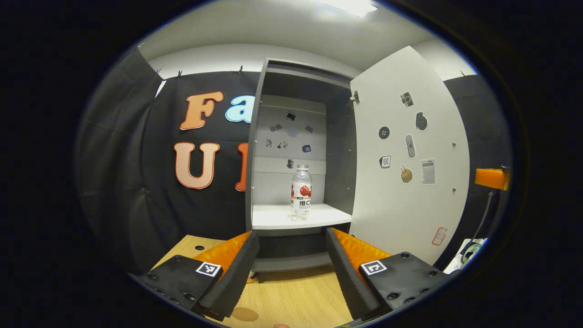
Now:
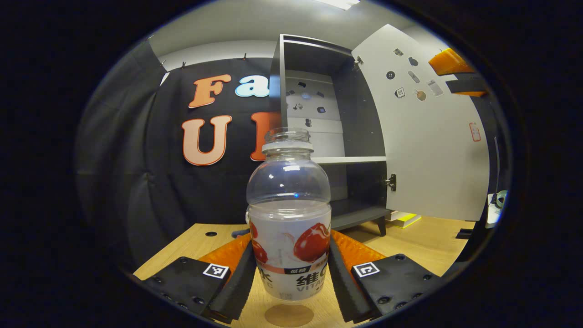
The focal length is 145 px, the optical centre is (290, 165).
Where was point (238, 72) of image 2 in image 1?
[231, 90]
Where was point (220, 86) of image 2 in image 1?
[211, 106]
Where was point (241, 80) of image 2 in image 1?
[233, 100]
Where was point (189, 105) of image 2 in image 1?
[181, 127]
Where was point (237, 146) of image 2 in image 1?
[223, 176]
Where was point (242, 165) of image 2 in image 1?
[228, 193]
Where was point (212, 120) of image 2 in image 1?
[201, 146]
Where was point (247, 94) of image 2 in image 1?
[236, 118]
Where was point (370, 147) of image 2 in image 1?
[344, 200]
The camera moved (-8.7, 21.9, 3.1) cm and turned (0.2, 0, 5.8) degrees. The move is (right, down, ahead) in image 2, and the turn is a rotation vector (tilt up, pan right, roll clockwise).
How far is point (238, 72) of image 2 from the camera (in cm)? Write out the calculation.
Match in image 1: (231, 90)
Lens distortion: too large to triangulate
Estimated depth ≈ 78.8 cm
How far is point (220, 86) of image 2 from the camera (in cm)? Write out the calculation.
Match in image 1: (211, 106)
Lens distortion: too large to triangulate
Estimated depth ≈ 74.2 cm
